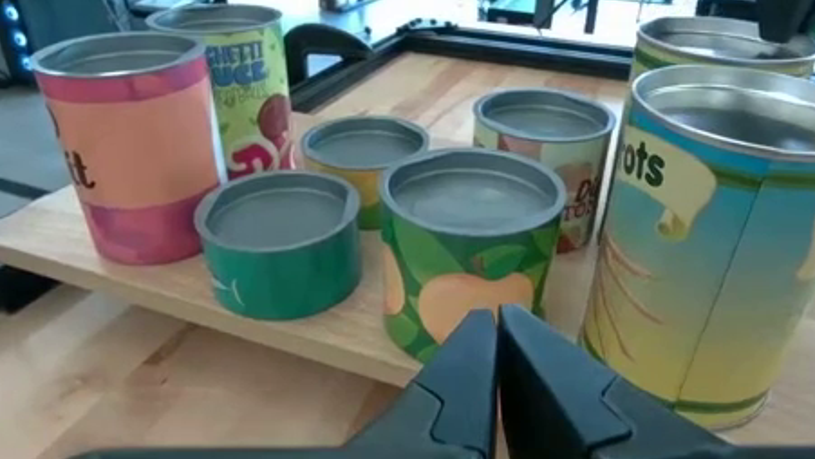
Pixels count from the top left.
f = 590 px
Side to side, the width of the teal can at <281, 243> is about 6 centimetres.
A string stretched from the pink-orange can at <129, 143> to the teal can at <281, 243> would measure 7 centimetres.
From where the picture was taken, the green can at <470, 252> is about 18 centimetres away.
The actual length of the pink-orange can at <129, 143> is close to 10 centimetres.
